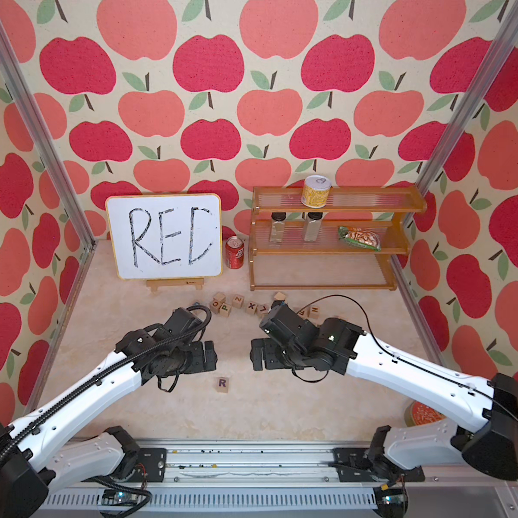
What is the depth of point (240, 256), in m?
1.086
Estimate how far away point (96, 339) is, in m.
0.965
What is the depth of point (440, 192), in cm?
99.2
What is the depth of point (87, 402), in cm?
45.3
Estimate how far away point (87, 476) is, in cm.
57.5
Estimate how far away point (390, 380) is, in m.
0.475
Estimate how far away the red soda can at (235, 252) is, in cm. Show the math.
Edge pixels: (235, 235), (235, 269)
Real size ~ 12.2 cm
Size in the image = 269 - 235 = 34 px
Focal length ~ 320 px
Depth = focal length * real size / size in the image = 320 * 12.2 / 34 = 114.8 cm
